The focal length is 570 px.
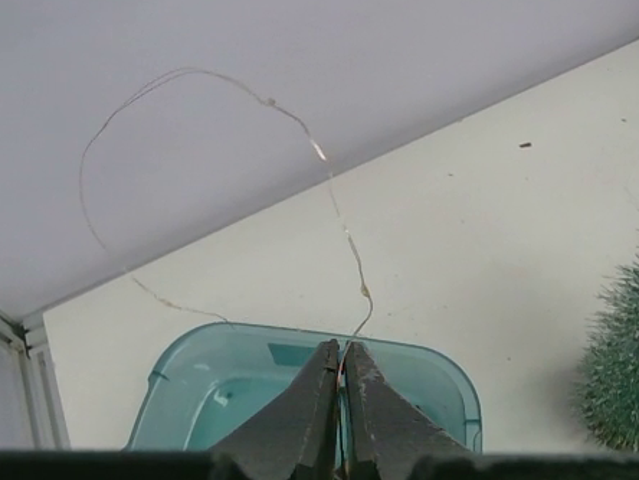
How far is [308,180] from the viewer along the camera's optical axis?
88.3cm

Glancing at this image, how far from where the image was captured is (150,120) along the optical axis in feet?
2.305

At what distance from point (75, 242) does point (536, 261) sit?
62.2 cm

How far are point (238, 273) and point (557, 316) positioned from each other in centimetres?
43.2

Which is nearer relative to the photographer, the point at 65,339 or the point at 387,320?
the point at 387,320

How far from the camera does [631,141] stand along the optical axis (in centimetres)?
83.3

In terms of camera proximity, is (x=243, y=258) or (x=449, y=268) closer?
(x=449, y=268)

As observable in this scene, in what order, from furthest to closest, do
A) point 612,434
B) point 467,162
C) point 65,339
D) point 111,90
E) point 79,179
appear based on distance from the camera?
1. point 467,162
2. point 65,339
3. point 79,179
4. point 111,90
5. point 612,434

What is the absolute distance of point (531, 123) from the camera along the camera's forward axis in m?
0.885

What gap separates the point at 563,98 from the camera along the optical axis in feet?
2.973

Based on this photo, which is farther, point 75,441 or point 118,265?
point 118,265

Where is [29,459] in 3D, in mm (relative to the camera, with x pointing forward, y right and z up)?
(34, -18, -13)

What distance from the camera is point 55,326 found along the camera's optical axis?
806 mm

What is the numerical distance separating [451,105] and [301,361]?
1.579 feet

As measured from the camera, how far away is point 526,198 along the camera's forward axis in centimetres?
80.3

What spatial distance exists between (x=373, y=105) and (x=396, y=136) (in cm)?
8.2

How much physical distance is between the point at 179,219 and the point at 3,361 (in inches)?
12.47

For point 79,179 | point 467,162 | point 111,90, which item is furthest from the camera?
point 467,162

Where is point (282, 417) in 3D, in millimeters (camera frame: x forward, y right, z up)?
(91, -6, -29)

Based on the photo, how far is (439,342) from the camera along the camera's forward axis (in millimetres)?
693

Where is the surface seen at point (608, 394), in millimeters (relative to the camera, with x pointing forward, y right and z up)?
(512, 275, -146)

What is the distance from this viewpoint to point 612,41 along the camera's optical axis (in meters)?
0.956

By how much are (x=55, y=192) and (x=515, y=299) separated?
1.947 feet
